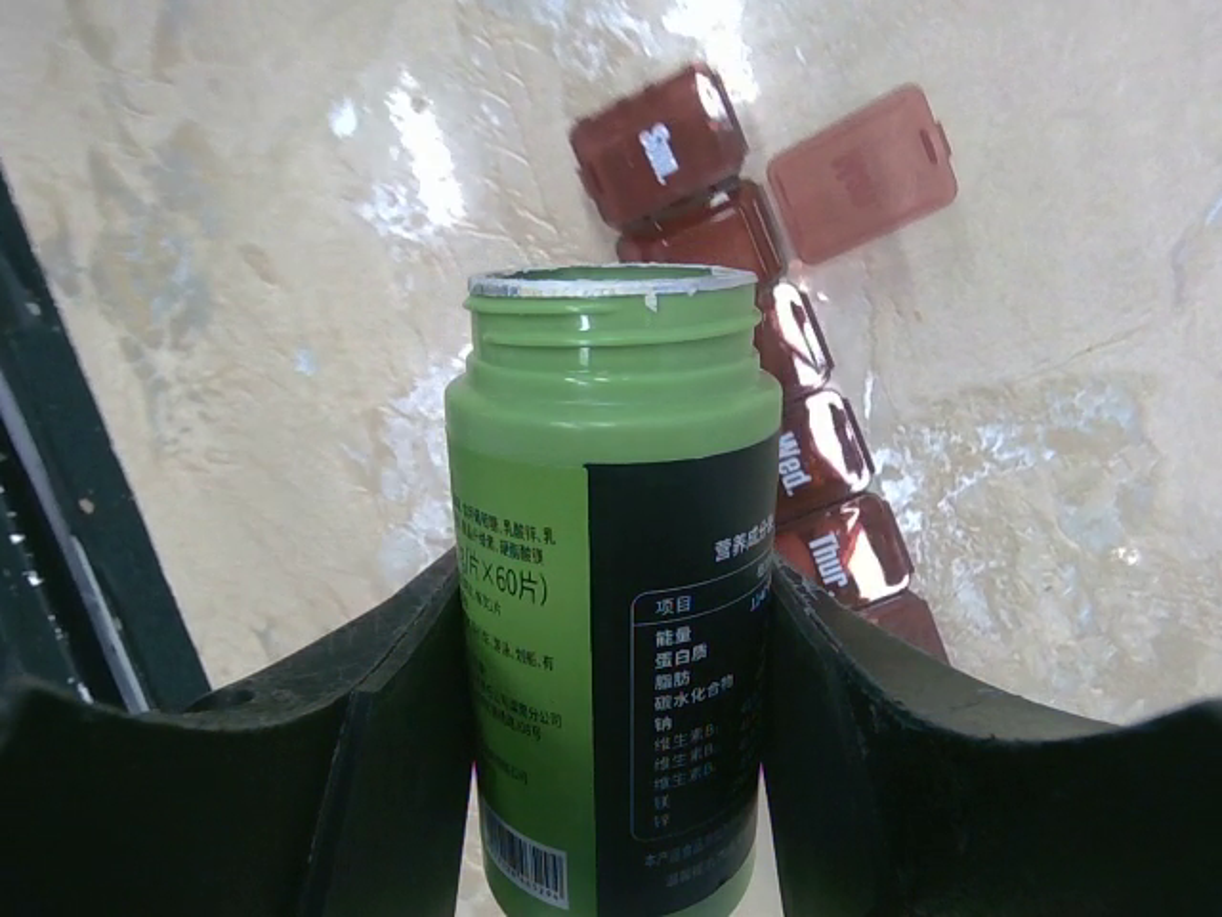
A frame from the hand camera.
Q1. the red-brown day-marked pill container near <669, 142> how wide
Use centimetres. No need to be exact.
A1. Around 3 cm across.

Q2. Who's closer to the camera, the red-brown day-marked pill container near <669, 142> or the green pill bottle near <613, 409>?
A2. The green pill bottle is the nearer one.

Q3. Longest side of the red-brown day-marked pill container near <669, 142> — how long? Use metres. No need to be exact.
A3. Probably 0.04 m.

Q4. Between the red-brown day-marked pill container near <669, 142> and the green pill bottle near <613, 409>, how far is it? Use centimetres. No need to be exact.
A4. ~12 cm

